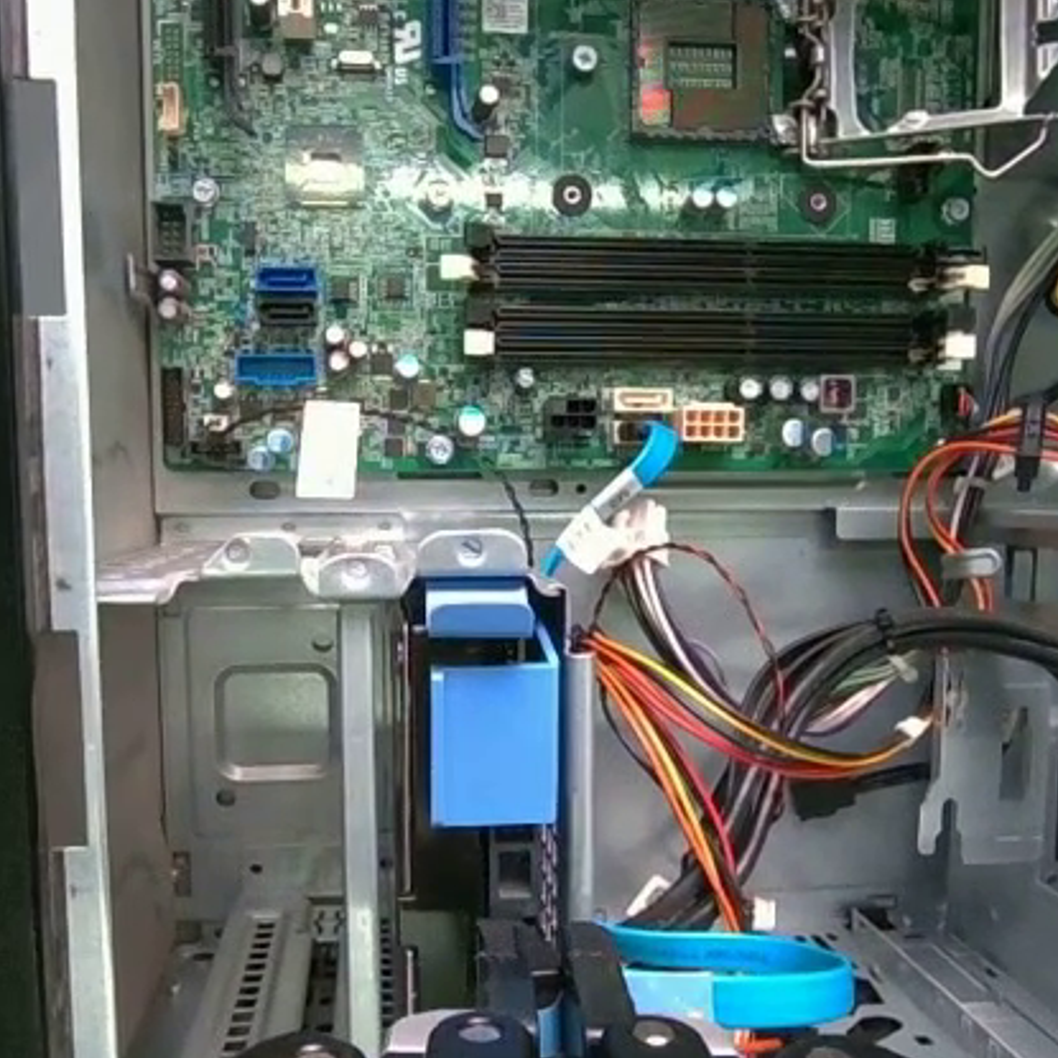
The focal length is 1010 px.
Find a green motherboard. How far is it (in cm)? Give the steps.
Pixel: (475, 189)
Endpoints: (154, 211), (970, 211)
Size in the image = 970 − 154 = 816 px
True size ≈ 24.2 cm
Distance = focal length × true size / size in the image = 1010 × 24.2 / 816 = 30.0 cm
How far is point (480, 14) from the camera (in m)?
0.288
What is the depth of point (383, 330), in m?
0.293
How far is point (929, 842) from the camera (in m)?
0.280
